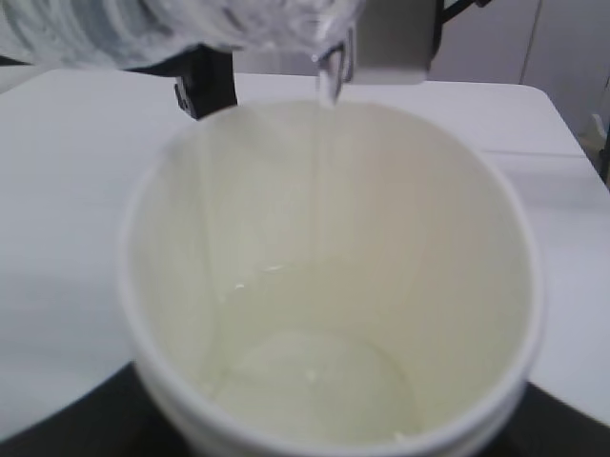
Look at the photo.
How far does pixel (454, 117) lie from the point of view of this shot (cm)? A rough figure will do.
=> 46 centimetres.
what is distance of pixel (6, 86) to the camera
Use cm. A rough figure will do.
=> 54 centimetres.
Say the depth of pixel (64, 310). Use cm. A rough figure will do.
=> 25 centimetres.
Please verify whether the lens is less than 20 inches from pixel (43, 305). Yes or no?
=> Yes.
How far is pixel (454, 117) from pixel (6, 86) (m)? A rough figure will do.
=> 0.50 metres.
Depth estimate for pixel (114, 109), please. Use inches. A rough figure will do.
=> 19 inches.
